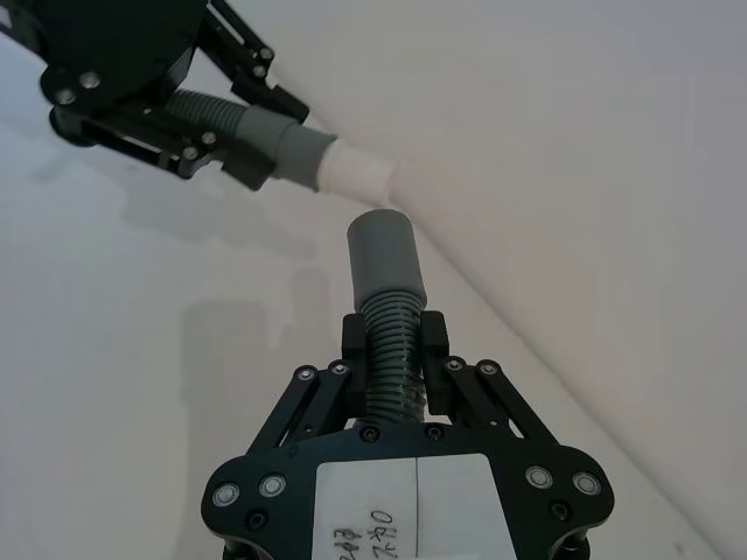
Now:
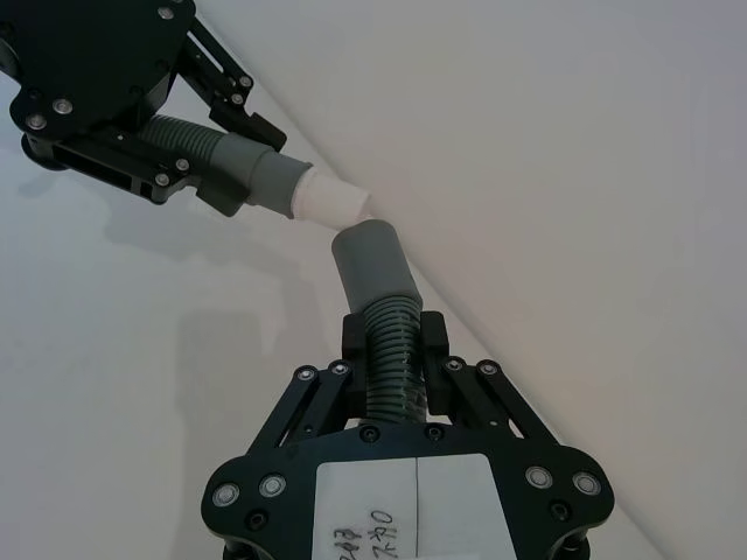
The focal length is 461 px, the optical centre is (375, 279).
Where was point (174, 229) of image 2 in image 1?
[191, 210]
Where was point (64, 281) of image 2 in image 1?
[85, 262]
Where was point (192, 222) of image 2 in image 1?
[208, 203]
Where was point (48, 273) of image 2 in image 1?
[68, 254]
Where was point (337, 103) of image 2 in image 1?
[347, 83]
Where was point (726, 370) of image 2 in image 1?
out of view
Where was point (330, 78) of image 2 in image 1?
[340, 58]
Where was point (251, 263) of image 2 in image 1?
[268, 243]
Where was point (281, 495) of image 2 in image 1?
on the gripper
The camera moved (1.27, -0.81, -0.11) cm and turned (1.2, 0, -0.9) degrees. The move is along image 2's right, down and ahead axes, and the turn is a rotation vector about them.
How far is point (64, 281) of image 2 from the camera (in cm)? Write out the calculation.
Same point in image 1: (85, 262)
Lens distortion: small
Without the rotation = (85, 262) rotated by (-1.2, 0, 0.9) degrees = (85, 267)
Parallax in x = 85 − 64 = 21 px
Pixels from centre = 85 − 375 = -290 px
Depth = (focal length × move right − pixels from centre × move ahead) ÷ parallax = (461 × 1.27 − (-290) × (-0.11)) ÷ 21 = (585.47 − 31.9) ÷ 21 = 553.57 ÷ 21 = 26.4 cm
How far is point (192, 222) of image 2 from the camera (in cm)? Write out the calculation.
Same point in image 1: (208, 203)
Lens distortion: small
Without the rotation = (208, 203) rotated by (-1.2, 0, 0.9) degrees = (210, 210)
Parallax in x = 210 − 192 = 18 px
Pixels from centre = 210 − 375 = -165 px
Depth = (focal length × move right − pixels from centre × move ahead) ÷ parallax = (461 × 1.27 − (-165) × (-0.11)) ÷ 18 = (585.47 − 18.15) ÷ 18 = 567.32 ÷ 18 = 31.5 cm
